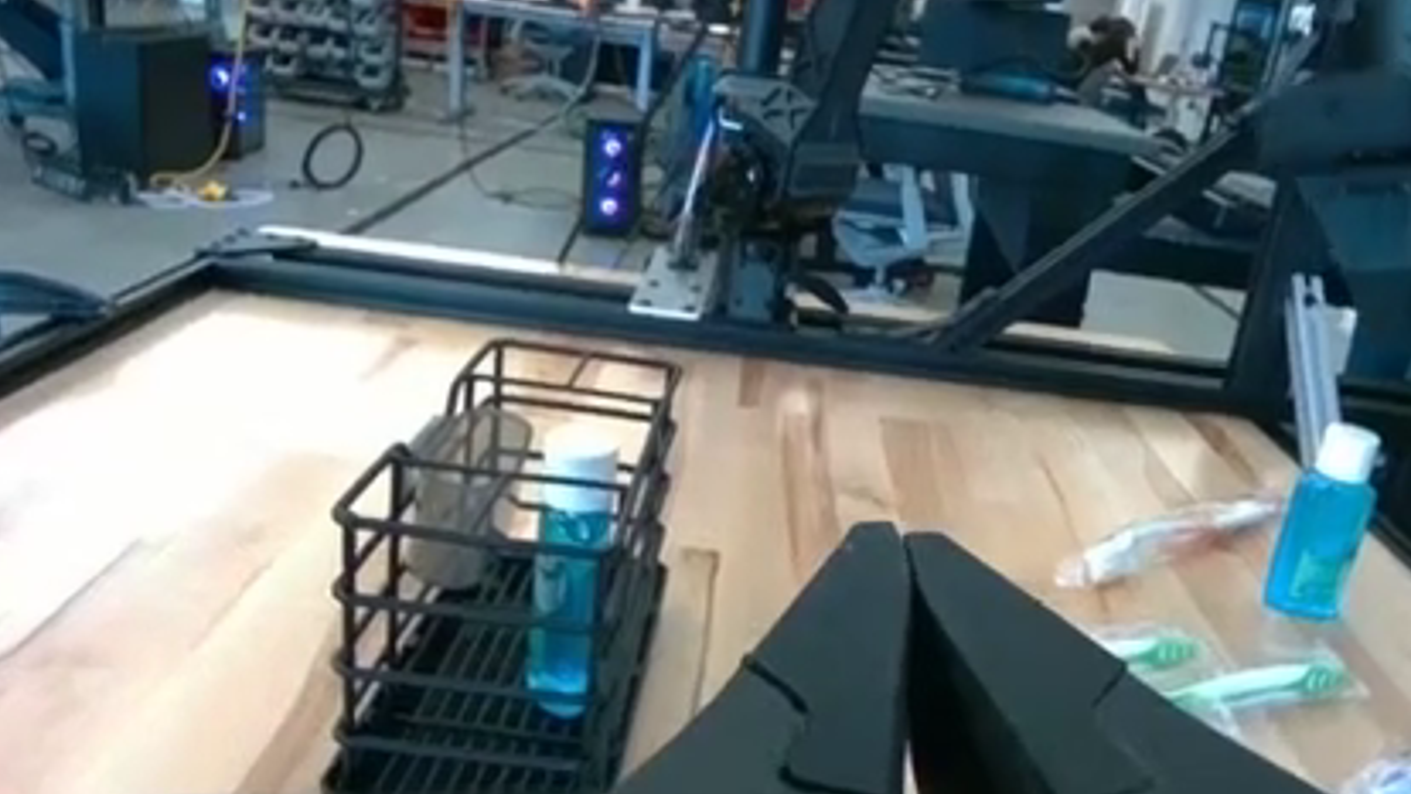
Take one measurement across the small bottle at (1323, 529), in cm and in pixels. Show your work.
Physical span ≈ 9.7 cm
Edge pixels: (1296, 613), (1358, 426)
Span in the image = √((1358 - 1296)² + (613 - 426)²) = 197 px
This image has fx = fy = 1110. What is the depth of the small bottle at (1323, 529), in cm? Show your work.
Depth = focal length · physical span / span in the image = 1110 · 9.7 / 197 = 54.7 cm
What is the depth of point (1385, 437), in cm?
82.1
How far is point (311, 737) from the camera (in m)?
0.371
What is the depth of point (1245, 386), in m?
0.804
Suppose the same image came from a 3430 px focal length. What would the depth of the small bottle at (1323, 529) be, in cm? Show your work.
Depth = focal length · physical span / span in the image = 3430 · 9.7 / 197 = 168.9 cm
